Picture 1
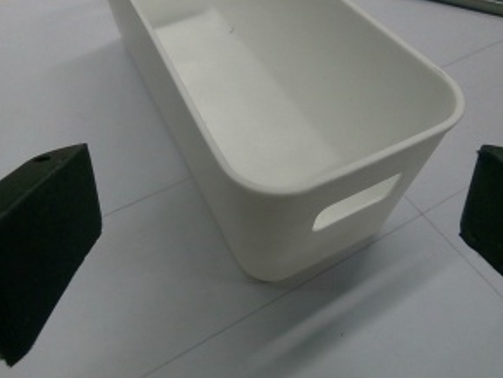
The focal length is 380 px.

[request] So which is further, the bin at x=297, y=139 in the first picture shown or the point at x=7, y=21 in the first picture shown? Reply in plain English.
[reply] Between the bin at x=297, y=139 in the first picture shown and the point at x=7, y=21 in the first picture shown, the more distant from the lens is the point at x=7, y=21 in the first picture shown.
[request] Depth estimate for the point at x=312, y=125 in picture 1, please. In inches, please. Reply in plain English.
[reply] The point at x=312, y=125 in picture 1 sits 10 in from the camera.
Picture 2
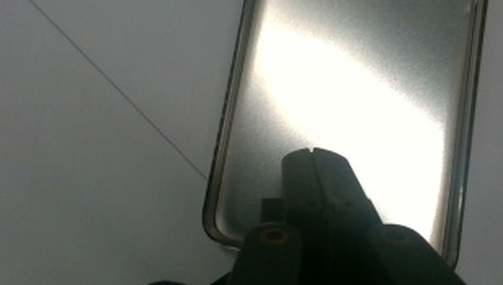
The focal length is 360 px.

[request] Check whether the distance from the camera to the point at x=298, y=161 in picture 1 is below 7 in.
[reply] No.
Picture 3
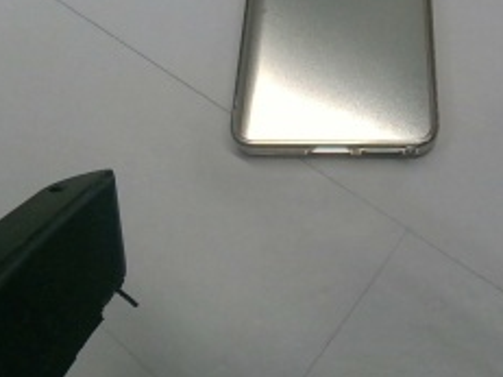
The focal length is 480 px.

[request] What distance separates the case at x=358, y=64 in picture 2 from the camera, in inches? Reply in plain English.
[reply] The distance between the lens and the case at x=358, y=64 in picture 2 is 5 in.
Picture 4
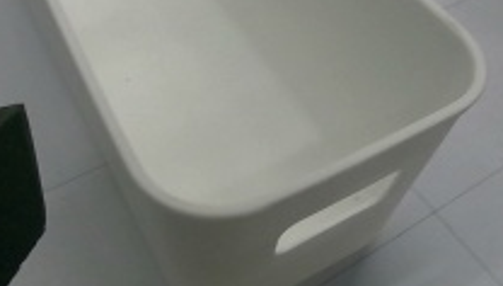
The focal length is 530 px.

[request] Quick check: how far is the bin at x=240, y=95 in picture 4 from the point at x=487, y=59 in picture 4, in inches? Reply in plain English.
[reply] The 3D distance between the bin at x=240, y=95 in picture 4 and the point at x=487, y=59 in picture 4 comes to 5 in.
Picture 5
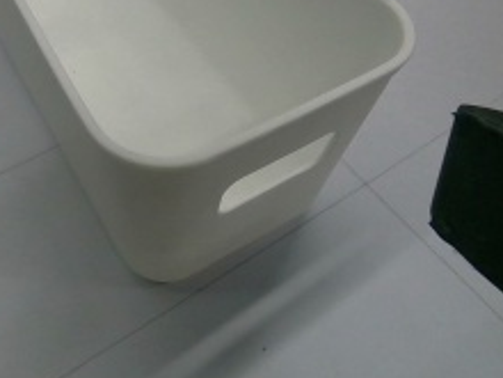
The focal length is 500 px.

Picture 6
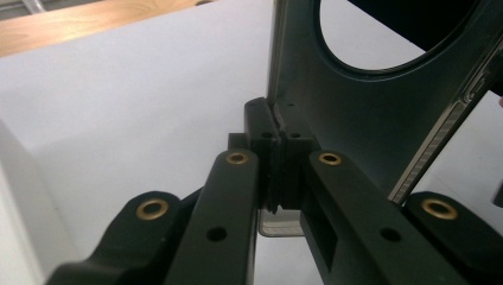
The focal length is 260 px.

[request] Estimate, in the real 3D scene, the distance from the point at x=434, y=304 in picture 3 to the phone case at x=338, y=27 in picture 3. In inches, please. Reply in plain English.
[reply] A string stretched from the point at x=434, y=304 in picture 3 to the phone case at x=338, y=27 in picture 3 would measure 5 in.
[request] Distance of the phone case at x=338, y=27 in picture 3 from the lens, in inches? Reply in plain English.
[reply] The phone case at x=338, y=27 in picture 3 has a depth from the camera of 8 in.
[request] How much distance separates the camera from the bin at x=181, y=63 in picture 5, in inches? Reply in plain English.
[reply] The depth of the bin at x=181, y=63 in picture 5 is 10 in.
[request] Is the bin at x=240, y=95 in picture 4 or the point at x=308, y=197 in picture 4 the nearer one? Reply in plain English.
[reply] In the comparison between the bin at x=240, y=95 in picture 4 and the point at x=308, y=197 in picture 4, the closer to the camera is the point at x=308, y=197 in picture 4.
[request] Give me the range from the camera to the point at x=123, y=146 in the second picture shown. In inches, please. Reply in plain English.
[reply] Along the camera's viewing axis, the point at x=123, y=146 in the second picture shown is 5 in out.
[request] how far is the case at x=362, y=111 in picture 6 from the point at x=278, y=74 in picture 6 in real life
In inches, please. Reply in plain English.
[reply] The point at x=278, y=74 in picture 6 and the case at x=362, y=111 in picture 6 are 2 in apart.
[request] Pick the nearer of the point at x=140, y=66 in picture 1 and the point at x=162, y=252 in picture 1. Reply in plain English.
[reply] Comparing how far the point at x=140, y=66 in picture 1 and the point at x=162, y=252 in picture 1 are from the camera, the nearer is the point at x=162, y=252 in picture 1.
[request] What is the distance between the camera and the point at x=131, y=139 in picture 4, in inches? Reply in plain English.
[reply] In camera coordinates, the point at x=131, y=139 in picture 4 has a depth of 9 in.
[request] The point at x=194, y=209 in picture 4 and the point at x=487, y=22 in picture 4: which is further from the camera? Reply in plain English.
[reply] Between the point at x=194, y=209 in picture 4 and the point at x=487, y=22 in picture 4, the greater distance from the camera belongs to the point at x=487, y=22 in picture 4.
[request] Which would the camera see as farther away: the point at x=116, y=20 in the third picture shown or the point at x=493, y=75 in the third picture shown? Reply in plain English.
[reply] Of the point at x=116, y=20 in the third picture shown and the point at x=493, y=75 in the third picture shown, the one with the larger depth is the point at x=116, y=20 in the third picture shown.
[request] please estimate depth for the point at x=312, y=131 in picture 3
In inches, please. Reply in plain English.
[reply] Along the camera's viewing axis, the point at x=312, y=131 in picture 3 is 7 in out.
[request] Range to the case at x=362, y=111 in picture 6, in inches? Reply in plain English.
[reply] The camera is separated from the case at x=362, y=111 in picture 6 by 5 in.
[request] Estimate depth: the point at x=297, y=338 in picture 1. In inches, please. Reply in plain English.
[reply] The distance between the lens and the point at x=297, y=338 in picture 1 is 7 in.
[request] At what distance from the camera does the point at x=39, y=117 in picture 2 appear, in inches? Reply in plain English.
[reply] From the lens, the point at x=39, y=117 in picture 2 is about 6 in away.
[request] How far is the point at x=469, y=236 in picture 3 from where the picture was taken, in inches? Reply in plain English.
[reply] The range from the camera to the point at x=469, y=236 in picture 3 is 6 in.
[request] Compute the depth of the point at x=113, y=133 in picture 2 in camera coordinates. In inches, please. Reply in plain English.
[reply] The camera depth at the point at x=113, y=133 in picture 2 is 5 in.
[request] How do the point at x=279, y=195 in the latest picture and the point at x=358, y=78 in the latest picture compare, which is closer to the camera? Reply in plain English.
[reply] Of the point at x=279, y=195 in the latest picture and the point at x=358, y=78 in the latest picture, the one in front from the camera's view is the point at x=279, y=195 in the latest picture.
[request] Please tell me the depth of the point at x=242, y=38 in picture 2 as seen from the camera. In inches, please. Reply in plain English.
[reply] The depth of the point at x=242, y=38 in picture 2 is 5 in.
